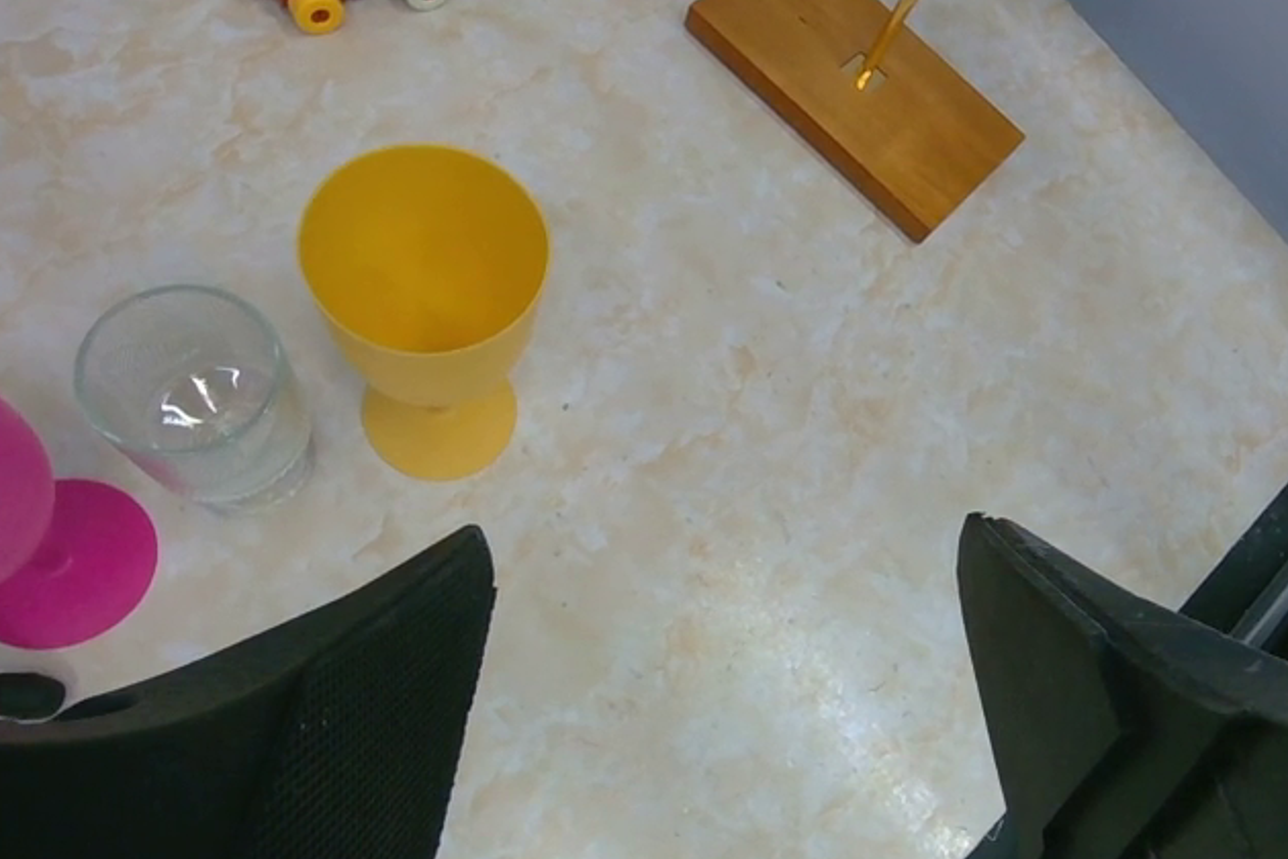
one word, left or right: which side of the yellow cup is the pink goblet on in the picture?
left

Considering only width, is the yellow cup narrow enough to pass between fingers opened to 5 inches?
yes

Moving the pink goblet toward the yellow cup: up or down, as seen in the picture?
up

